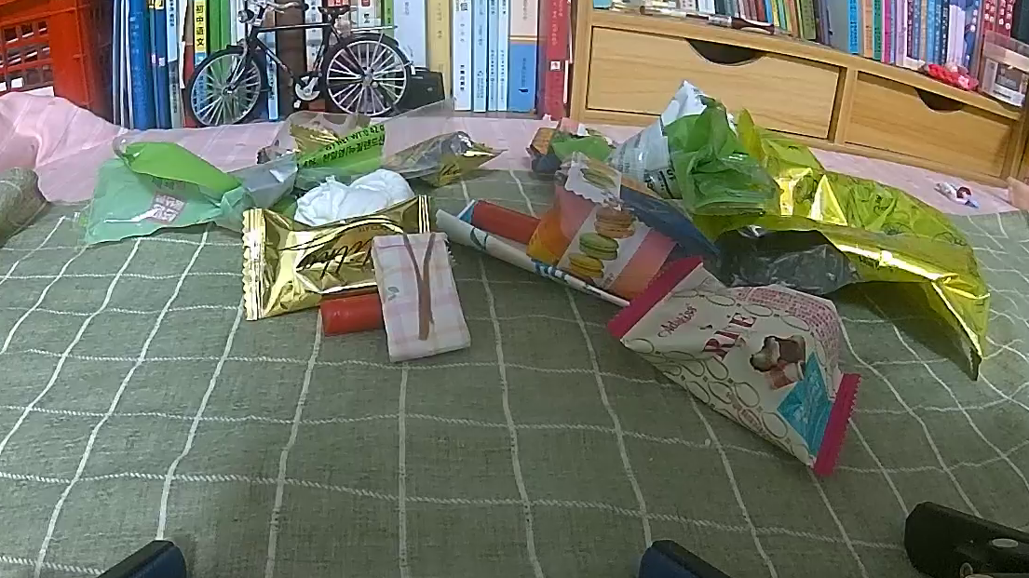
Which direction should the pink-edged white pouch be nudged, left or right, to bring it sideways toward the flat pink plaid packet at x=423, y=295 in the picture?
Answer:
Left.
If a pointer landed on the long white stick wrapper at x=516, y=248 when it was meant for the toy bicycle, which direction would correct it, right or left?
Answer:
Left.
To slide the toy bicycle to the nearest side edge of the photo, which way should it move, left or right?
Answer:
Left.
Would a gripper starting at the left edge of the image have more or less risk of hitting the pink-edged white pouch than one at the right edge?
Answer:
Less.
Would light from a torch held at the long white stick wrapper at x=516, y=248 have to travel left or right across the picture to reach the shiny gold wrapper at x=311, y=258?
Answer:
Left.
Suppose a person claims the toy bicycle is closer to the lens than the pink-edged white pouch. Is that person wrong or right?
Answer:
Wrong.
